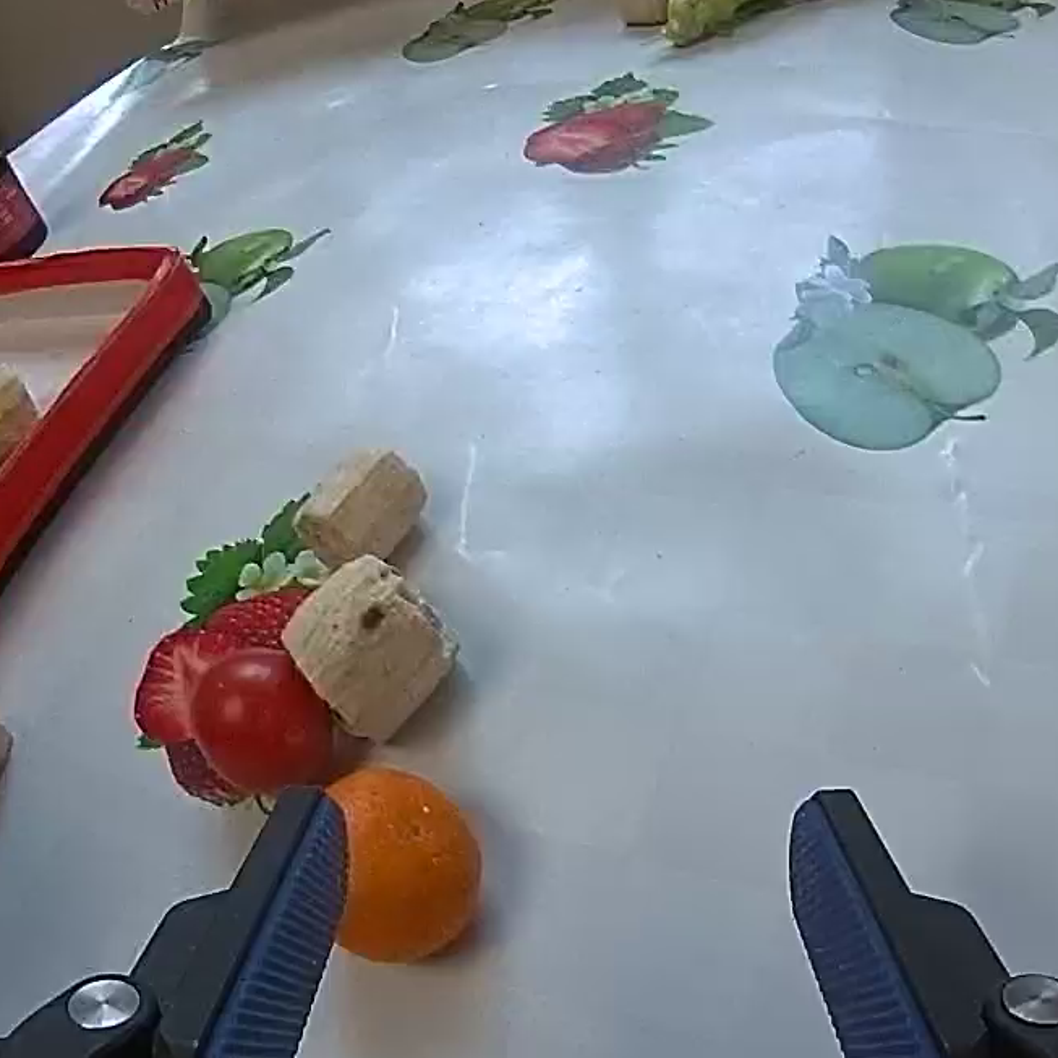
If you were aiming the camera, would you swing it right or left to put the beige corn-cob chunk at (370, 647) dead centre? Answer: left
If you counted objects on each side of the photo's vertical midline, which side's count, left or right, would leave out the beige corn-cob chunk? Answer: right
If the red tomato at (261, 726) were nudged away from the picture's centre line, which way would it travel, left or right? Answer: left
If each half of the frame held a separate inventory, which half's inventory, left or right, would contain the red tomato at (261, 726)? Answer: left
